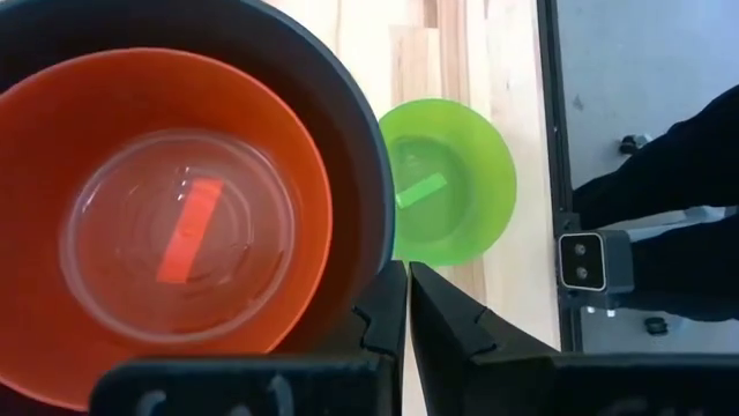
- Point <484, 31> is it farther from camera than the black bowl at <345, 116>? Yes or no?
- yes
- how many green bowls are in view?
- one
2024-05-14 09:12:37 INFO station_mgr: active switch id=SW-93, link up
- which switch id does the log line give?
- SW-93
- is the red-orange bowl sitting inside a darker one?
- yes, it is
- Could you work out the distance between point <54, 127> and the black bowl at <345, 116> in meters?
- 0.102 meters
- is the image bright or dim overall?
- bright
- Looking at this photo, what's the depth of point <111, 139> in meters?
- 0.148 meters
